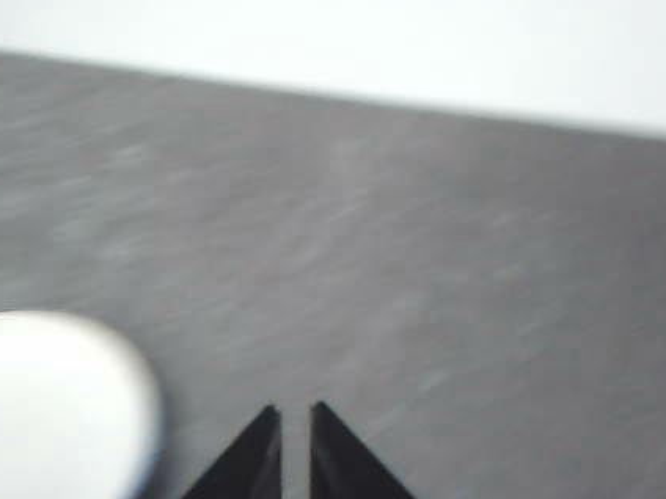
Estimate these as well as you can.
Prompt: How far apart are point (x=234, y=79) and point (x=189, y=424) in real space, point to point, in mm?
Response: Roughly 553 millimetres.

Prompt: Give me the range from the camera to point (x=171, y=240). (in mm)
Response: The depth is 608 millimetres.

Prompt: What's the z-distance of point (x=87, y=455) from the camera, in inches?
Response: Somewhere near 16.2 inches.

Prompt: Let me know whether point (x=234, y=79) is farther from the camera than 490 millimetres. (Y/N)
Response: Y

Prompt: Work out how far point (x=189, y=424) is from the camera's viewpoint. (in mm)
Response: Around 444 millimetres.

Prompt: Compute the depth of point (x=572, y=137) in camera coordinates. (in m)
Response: It's roughly 0.760 metres from the lens.

